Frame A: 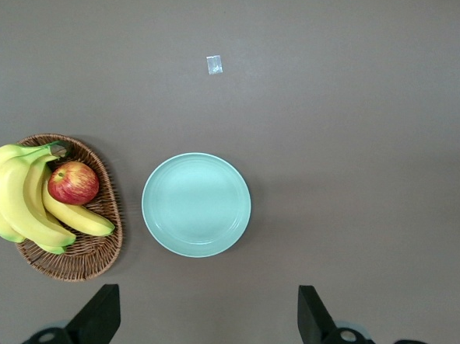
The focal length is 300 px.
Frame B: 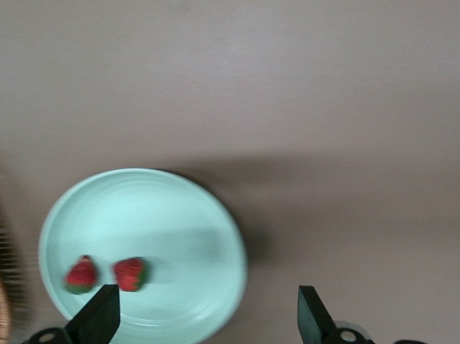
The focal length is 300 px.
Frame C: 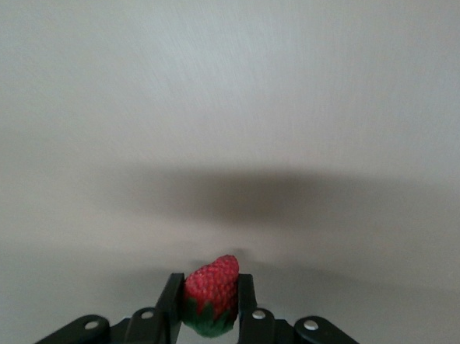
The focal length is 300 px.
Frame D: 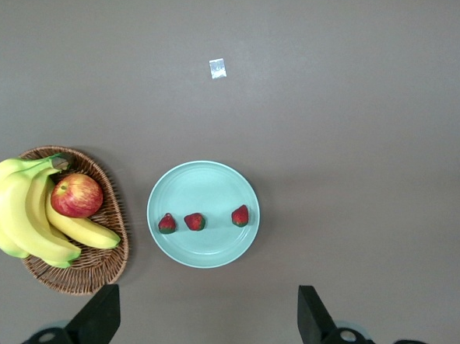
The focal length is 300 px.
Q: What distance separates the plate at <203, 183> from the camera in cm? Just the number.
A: 54
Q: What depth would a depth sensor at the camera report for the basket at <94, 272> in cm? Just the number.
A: 56
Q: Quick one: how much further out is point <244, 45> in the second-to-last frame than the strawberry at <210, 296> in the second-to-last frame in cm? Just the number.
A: 2
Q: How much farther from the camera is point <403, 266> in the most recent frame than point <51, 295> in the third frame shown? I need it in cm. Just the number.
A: 37
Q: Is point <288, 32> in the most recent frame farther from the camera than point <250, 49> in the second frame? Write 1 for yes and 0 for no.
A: 1
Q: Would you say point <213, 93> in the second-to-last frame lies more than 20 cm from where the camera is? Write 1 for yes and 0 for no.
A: 0
